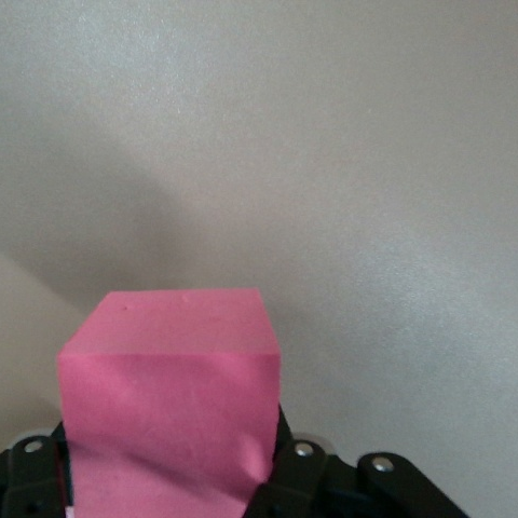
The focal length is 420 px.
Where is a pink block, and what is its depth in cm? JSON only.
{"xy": [171, 372], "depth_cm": 11.0}
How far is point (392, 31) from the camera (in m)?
0.20
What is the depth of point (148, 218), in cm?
23.3
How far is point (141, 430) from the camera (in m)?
0.11
